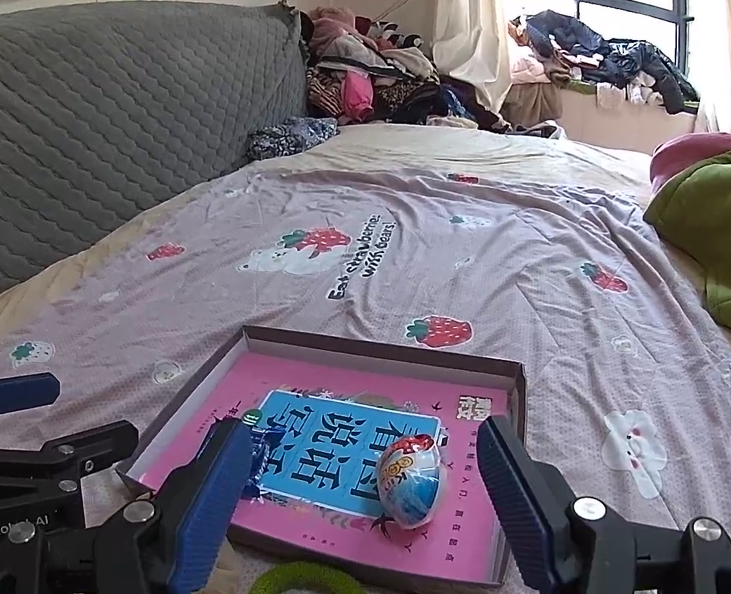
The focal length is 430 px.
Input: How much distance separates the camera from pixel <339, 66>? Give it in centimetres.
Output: 178 centimetres.
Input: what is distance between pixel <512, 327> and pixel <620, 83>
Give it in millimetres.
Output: 2627 millimetres.
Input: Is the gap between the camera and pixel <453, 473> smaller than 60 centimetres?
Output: Yes.
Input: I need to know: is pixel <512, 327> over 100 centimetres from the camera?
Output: No.
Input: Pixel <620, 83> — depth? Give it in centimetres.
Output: 216 centimetres.
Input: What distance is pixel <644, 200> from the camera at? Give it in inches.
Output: 33 inches.
